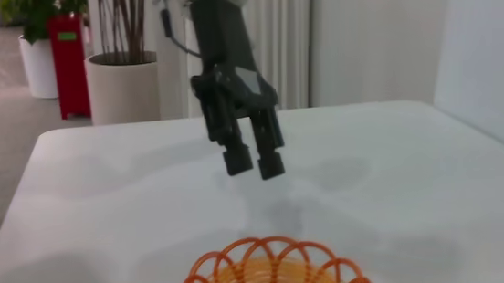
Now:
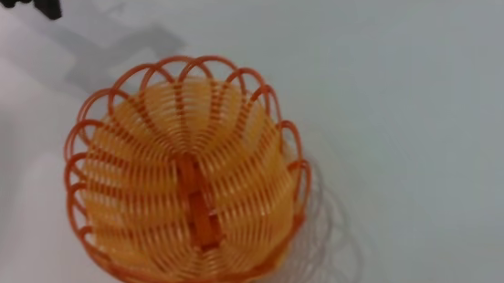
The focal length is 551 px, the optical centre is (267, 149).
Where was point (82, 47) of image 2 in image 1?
[183, 216]
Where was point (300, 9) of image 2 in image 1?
[383, 222]
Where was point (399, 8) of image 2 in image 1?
[476, 239]
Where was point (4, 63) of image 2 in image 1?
[112, 217]
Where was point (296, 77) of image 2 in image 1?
[379, 279]
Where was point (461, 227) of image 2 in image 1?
out of view
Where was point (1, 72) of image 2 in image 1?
[108, 224]
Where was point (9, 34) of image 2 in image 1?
[120, 194]
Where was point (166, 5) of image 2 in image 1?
[261, 195]
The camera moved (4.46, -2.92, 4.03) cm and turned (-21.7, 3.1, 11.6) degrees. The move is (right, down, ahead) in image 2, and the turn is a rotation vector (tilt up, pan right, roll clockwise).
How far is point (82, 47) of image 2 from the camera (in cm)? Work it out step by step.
Match in image 1: (183, 216)
Lens distortion: small
Corrected for the turn = (183, 216) rotated by (21.7, -3.1, -11.6) degrees = (144, 24)
Disparity in x = 144 − 82 = 62 px
Pixels from centre = 144 − 267 = -123 px
Depth = (focal length × move right − pixels from centre × move ahead) / disparity = (551 × 4.46 − (-123) × 4.03) / 62 = (2457.46 − (-495.69)) / 62 = 2953.15 / 62 = 47.6 cm
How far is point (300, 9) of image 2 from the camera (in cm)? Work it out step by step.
Match in image 1: (383, 222)
Lens distortion: small
Corrected for the turn = (383, 222) rotated by (21.7, -3.1, -11.6) degrees = (346, -11)
Disparity in x = 346 − 300 = 46 px
Pixels from centre = 346 − 267 = 79 px
Depth = (focal length × move right − pixels from centre × move ahead) / disparity = (551 × 4.46 − 79 × 4.03) / 46 = (2457.46 − 318.37) / 46 = 2139.09 / 46 = 46.5 cm
